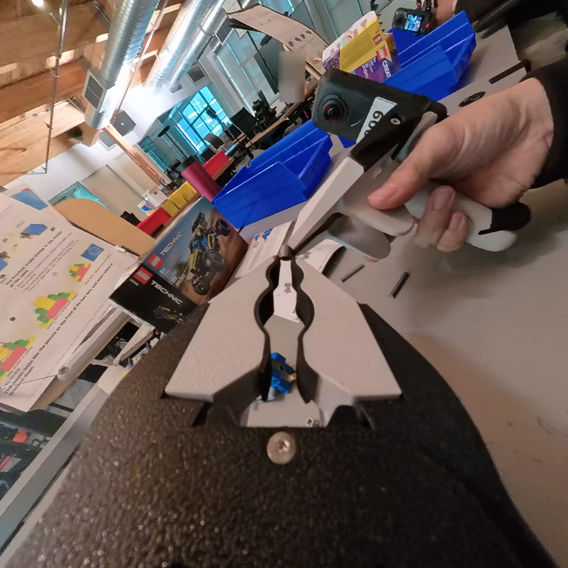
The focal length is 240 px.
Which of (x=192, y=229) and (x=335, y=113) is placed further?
(x=192, y=229)

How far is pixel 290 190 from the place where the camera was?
518mm

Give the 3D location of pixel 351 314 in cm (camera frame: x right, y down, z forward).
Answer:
(2.6, 1.2, 9.1)

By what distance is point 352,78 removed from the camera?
201 mm

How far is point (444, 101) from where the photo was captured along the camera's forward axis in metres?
0.444

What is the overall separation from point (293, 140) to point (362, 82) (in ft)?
1.595

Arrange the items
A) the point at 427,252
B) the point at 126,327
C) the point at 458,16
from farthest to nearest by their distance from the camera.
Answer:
the point at 126,327, the point at 458,16, the point at 427,252

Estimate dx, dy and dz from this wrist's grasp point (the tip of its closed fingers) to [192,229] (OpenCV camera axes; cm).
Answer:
(-17.1, -8.8, 29.5)

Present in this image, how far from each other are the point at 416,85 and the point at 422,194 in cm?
51.9

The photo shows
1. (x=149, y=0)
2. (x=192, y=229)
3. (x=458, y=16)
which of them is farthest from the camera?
(x=149, y=0)

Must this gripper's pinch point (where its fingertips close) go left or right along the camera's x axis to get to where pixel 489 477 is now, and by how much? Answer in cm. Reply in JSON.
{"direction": "right", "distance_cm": 4.2}

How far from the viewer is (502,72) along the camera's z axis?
1.294 feet

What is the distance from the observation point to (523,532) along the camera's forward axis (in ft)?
0.139

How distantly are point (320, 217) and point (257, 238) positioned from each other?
0.392 metres

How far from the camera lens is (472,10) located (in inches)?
24.43

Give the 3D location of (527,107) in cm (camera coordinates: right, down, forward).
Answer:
(15.0, -10.9, 14.7)

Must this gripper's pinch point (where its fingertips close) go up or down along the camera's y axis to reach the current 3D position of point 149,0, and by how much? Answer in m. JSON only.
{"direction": "up", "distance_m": 3.609}

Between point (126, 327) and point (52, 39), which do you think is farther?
point (52, 39)

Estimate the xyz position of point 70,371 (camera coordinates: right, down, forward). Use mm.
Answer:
(-329, 134, 367)

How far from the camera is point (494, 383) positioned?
146 millimetres

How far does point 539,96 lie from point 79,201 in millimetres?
648

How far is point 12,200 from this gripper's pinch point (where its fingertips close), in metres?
0.581

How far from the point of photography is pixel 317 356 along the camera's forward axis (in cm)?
7.5

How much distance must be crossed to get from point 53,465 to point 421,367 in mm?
630

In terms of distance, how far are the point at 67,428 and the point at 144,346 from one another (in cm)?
33.6

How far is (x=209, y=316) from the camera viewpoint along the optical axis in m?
0.090

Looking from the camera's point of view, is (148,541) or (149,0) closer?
(148,541)
